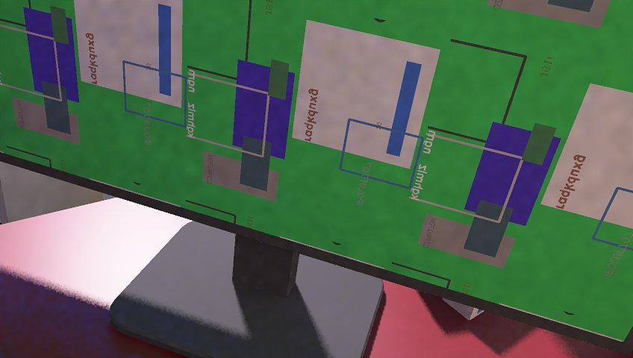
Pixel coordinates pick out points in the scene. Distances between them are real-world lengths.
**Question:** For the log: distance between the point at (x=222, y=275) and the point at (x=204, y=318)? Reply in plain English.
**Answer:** The Euclidean distance from the point at (x=222, y=275) to the point at (x=204, y=318) measures 2.3 inches.

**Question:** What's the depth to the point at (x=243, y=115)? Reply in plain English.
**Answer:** Relative to the camera, the point at (x=243, y=115) sits at a depth of 17.0 inches.

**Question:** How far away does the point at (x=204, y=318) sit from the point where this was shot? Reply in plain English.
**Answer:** The distance between the lens and the point at (x=204, y=318) is 19.2 inches.

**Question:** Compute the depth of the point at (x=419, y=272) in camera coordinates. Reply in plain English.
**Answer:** The distance from the camera to the point at (x=419, y=272) is 17.7 inches.

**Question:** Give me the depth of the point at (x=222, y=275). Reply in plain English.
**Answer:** The point at (x=222, y=275) sits 21.1 inches from the camera.

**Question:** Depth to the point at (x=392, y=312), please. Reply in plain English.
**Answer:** Measured from the camera, the point at (x=392, y=312) is 21.2 inches away.

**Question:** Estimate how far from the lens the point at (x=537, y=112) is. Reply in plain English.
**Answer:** The point at (x=537, y=112) is at a depth of 14.3 inches.

